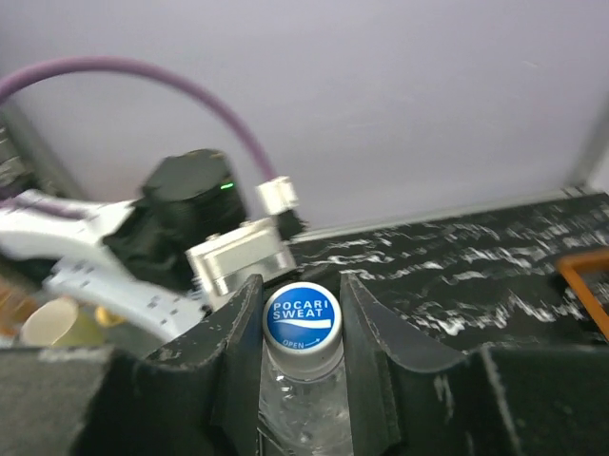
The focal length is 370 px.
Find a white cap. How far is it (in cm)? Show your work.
Pixel: (301, 317)
Opposite edges: (302, 282), (302, 379)
Apparent size = 379 − 282 = 97 px
True size ≈ 3.3 cm
Distance from the camera = focal length × true size ÷ apparent size = 370 × 3.3 ÷ 97 = 12.6 cm
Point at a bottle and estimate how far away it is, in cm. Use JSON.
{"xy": [303, 382], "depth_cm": 14.0}
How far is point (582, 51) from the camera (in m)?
0.604
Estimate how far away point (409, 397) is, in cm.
5.5
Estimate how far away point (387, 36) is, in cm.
55.7
